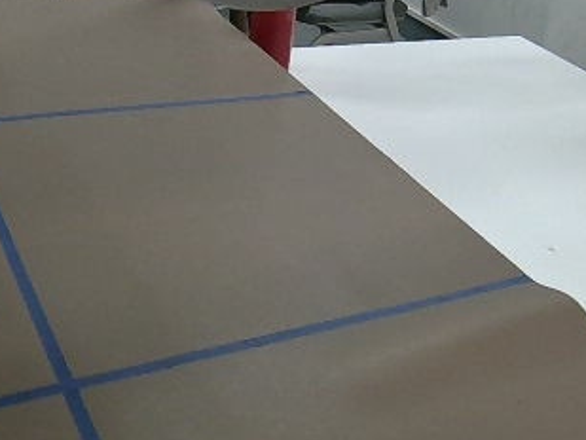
> Could you estimate how far the point at (495, 385) is from the camera? Use millimeters.
It's 624 mm away.
> I need to know: is the point at (29, 329) over 940 mm from the camera? (yes/no)
No.
> Estimate the distance between the camera and the point at (478, 363). Use millimeters.
About 645 mm.
> Is it the case that the point at (220, 190) lies farther from the camera than the point at (137, 262)? (yes/no)
Yes.
> Estimate the real-world distance between the point at (200, 139) and the point at (478, 363). Use millimeters.
Around 398 mm, point to point.
> what depth is the point at (192, 158) at
Use millimeters.
The camera is 867 mm from the point at (192, 158).
